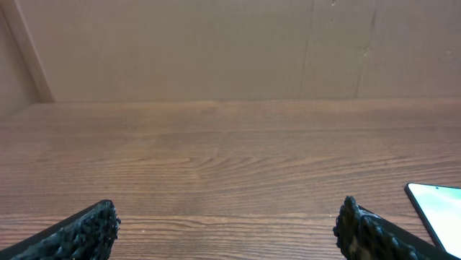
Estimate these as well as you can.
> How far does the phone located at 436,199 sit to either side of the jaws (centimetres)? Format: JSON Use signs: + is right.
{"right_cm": 26.5}
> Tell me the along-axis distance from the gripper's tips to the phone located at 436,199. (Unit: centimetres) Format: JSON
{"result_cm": 16.0}
